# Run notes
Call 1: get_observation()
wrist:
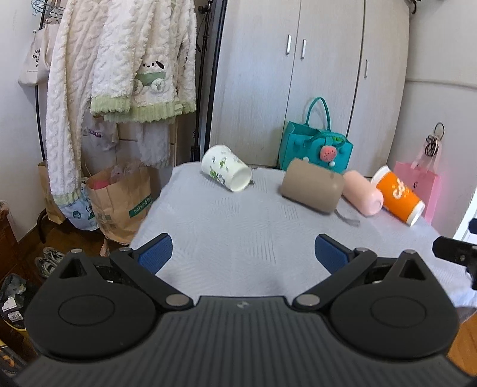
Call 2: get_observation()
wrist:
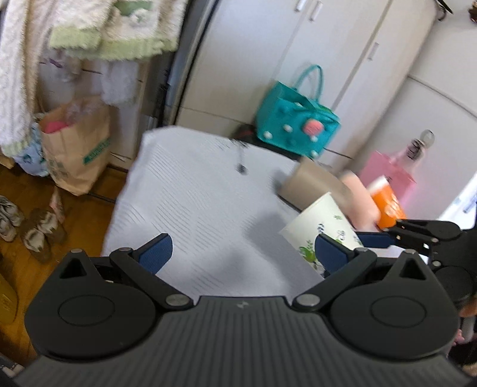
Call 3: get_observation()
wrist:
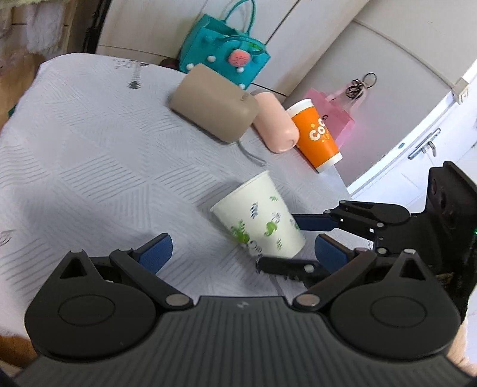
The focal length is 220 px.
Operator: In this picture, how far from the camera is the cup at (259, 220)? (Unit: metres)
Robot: 0.189 meters
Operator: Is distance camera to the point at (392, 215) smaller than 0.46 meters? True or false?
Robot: true
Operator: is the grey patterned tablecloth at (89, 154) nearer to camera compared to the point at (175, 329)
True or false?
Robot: false
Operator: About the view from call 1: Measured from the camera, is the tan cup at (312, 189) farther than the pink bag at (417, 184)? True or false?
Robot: false
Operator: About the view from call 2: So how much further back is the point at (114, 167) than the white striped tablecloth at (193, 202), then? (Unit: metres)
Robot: 0.832 meters
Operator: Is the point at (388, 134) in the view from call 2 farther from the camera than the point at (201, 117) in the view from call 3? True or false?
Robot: true
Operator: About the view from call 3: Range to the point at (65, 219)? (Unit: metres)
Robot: 0.138 meters
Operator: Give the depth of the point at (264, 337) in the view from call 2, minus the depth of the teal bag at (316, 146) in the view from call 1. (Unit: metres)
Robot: -0.809 meters
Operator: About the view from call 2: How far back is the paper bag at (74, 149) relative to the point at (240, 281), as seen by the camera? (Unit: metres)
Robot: 0.429 meters
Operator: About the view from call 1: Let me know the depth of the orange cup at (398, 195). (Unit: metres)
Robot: 0.395 meters
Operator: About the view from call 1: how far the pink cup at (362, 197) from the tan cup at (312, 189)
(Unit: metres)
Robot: 0.117 meters
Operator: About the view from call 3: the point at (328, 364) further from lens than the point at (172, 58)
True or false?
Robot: false
